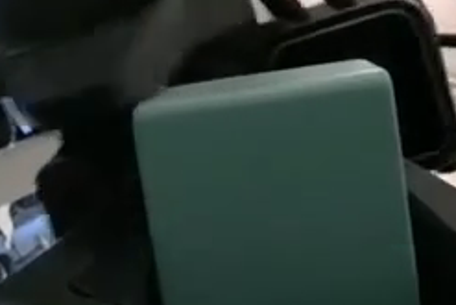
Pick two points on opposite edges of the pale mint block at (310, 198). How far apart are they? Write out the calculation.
Actual size: about 3.3 cm
Edge pixels: (148, 222), (407, 185)
Size in pixels = sqrt((407 - 148)^2 + (222 - 185)^2) = 262 px
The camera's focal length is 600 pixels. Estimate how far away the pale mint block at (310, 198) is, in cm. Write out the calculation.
Distance from the camera = focal length * actual size / size in pixels = 600 * 3.3 / 262 = 7.6 cm
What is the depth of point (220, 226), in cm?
7.5
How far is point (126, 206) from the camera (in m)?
0.083
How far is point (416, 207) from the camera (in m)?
0.080
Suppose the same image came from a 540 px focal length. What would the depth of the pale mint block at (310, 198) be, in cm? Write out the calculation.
Distance from the camera = focal length * actual size / size in pixels = 540 * 3.3 / 262 = 6.8 cm
